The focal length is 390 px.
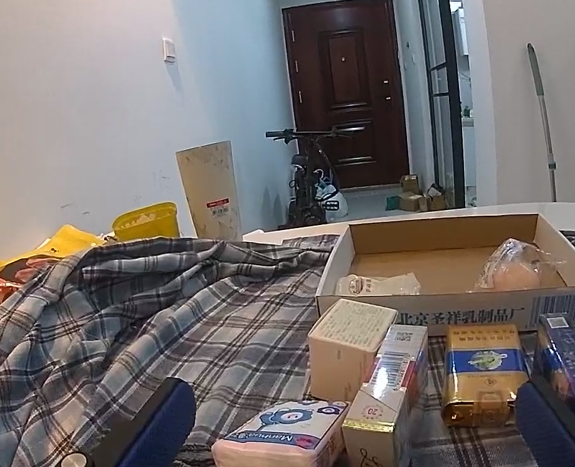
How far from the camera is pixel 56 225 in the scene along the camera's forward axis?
750 millimetres

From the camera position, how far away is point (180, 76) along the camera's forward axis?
56.11 inches

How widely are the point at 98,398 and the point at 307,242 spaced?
0.371m

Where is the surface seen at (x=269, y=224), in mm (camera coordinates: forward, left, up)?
(2679, 127, 66)

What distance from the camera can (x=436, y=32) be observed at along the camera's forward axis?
95.79 inches

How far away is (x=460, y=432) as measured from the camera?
18.2 centimetres

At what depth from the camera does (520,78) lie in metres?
1.311

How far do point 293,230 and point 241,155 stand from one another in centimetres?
161.8

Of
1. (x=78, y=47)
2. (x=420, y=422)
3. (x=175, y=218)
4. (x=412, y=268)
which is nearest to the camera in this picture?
(x=420, y=422)

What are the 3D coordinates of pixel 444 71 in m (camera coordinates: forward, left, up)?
(2.399, -1.059, 1.175)

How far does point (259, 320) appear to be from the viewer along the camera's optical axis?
1.182ft

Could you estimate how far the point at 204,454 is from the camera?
0.186 m

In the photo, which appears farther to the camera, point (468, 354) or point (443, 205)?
point (443, 205)

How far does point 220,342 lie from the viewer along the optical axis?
1.098ft

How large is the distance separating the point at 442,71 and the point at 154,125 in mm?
2146

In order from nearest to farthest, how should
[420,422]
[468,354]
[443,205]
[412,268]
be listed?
1. [420,422]
2. [468,354]
3. [412,268]
4. [443,205]

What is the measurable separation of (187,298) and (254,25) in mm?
2735

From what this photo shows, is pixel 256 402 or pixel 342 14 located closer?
pixel 256 402

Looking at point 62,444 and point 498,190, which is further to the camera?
point 498,190

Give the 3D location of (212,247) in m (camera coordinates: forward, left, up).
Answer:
(0.447, 0.088, -0.016)

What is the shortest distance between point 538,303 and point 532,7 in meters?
1.639

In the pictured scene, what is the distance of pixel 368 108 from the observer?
13.003 ft

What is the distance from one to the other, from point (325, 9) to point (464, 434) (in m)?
4.364
